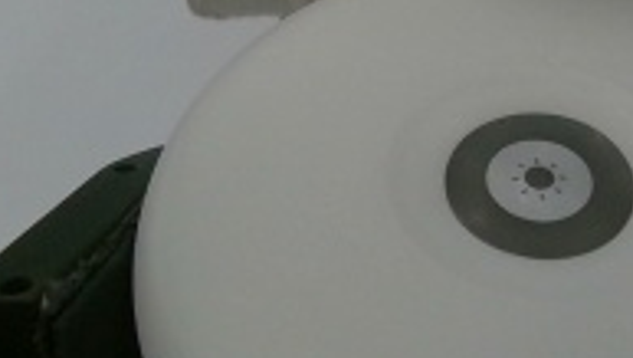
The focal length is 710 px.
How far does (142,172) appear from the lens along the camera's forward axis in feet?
0.312

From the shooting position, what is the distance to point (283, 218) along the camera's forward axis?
7.3cm

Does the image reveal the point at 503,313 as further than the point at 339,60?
No

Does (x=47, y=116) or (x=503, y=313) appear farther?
(x=47, y=116)

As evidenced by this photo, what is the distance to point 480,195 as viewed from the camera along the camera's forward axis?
0.071m

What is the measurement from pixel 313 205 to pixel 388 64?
0.022m

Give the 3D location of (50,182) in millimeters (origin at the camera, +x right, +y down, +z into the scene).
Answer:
(-86, 1, 255)

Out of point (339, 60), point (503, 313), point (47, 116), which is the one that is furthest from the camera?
point (47, 116)

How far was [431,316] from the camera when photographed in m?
0.064

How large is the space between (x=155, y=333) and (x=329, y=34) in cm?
4.1

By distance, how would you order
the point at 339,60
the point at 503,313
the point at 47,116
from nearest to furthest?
1. the point at 503,313
2. the point at 339,60
3. the point at 47,116

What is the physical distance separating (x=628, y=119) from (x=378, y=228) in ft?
0.100

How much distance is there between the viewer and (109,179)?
0.095 metres

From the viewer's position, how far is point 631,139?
72mm

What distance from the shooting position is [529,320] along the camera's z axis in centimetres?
6.2

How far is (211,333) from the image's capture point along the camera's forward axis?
6.7 centimetres

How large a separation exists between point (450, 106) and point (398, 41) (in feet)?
0.042

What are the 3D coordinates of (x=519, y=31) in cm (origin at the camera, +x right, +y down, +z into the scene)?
(2.5, -1.8, 8.5)

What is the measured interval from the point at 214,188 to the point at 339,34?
0.086 feet

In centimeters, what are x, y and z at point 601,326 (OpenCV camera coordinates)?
(2.5, 1.3, 6.0)

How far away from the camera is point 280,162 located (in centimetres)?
7.8

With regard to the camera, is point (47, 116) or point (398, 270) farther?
point (47, 116)
